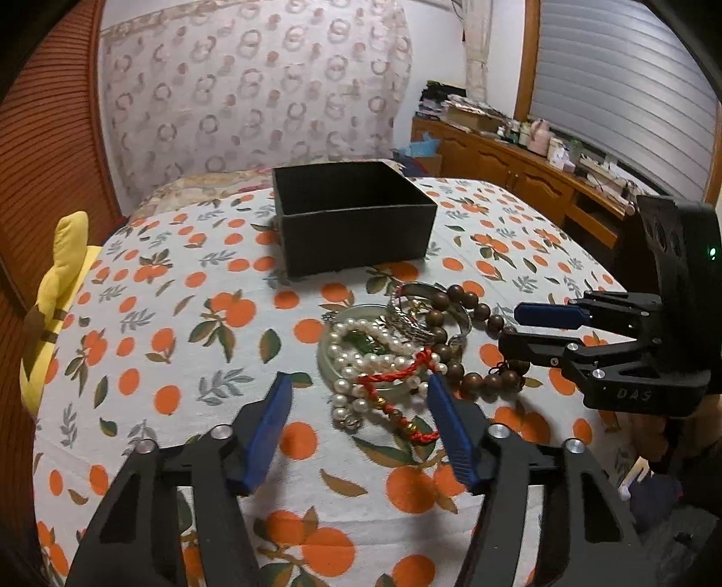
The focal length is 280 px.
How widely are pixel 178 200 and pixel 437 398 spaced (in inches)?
49.18

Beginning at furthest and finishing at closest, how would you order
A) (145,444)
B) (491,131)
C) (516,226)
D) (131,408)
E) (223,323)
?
(491,131) > (516,226) > (223,323) > (131,408) > (145,444)

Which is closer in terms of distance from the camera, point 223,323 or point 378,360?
point 378,360

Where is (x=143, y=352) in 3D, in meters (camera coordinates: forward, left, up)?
(0.156, 0.160, -0.033)

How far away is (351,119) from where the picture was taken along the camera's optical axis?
177.6 centimetres

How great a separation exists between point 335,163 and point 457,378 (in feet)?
0.83

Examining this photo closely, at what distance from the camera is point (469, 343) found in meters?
0.19

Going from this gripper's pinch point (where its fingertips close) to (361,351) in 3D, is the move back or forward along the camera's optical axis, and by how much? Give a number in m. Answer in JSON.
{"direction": "forward", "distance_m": 0.042}

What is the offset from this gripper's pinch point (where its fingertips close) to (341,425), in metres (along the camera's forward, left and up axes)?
(0.010, 0.010, -0.029)

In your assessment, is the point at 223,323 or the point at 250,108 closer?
the point at 223,323

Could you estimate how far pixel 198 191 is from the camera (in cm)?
102.2

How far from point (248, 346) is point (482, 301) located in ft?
0.61

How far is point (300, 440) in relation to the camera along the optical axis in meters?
0.13

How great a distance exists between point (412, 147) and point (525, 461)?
2.05 meters

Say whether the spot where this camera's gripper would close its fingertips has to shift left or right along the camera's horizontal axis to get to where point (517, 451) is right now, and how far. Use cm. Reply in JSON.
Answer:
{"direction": "right", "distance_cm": 4.5}

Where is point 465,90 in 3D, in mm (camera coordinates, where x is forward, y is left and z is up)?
(1585, -831, 1715)

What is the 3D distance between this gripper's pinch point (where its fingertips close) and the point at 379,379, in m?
0.01

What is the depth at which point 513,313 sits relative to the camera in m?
0.21

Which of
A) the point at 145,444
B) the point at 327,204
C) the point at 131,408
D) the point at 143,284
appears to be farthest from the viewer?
the point at 327,204

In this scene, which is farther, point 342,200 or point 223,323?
point 342,200

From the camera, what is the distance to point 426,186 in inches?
15.88

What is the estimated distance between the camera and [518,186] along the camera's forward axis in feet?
4.15

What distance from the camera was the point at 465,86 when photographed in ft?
5.25

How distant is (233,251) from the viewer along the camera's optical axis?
245mm

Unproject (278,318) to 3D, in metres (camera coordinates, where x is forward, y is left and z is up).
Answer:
(0.191, 0.058, -0.008)

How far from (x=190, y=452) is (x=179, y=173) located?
2.22 m

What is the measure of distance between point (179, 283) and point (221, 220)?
115 mm
